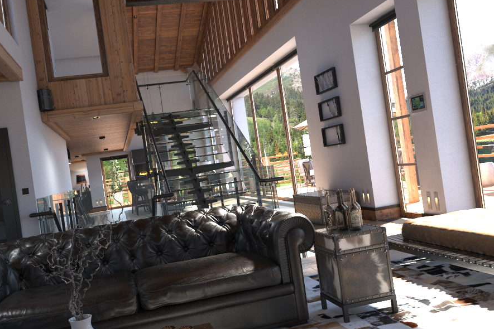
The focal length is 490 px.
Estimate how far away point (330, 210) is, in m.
3.608
